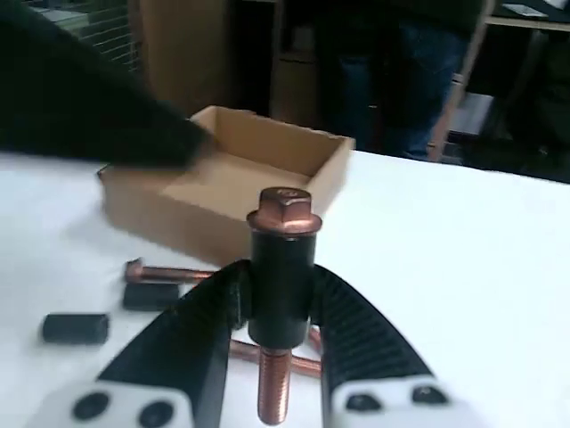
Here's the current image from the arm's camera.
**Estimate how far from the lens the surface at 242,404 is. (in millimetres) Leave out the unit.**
222

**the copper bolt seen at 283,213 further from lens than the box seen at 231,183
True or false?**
False

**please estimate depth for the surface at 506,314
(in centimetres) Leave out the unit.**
29.3

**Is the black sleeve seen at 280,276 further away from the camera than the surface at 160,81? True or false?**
False

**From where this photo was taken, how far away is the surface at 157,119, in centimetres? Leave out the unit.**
12.6

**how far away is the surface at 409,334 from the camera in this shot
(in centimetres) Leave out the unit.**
27.0

